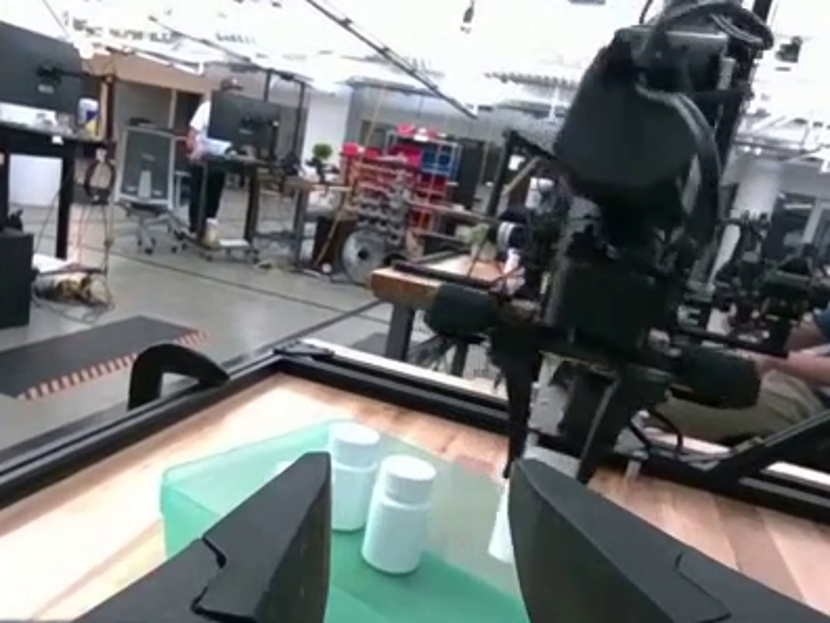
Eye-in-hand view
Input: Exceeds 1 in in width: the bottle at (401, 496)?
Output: Yes.
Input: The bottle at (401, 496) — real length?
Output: 3.2 in.
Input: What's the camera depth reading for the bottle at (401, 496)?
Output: 17.7 in.
